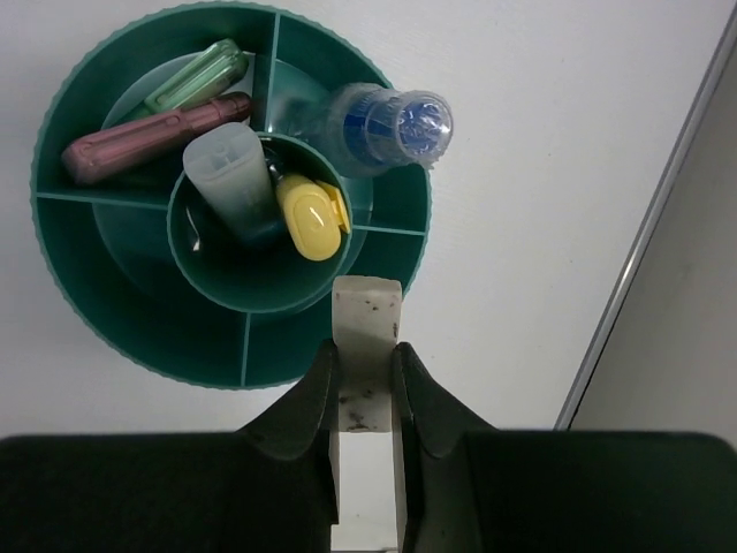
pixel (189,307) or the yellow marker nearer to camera yellow marker
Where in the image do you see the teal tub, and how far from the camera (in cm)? (69,288), 15.9 centimetres
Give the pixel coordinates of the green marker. (196,76)
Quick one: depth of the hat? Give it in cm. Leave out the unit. Not in frame
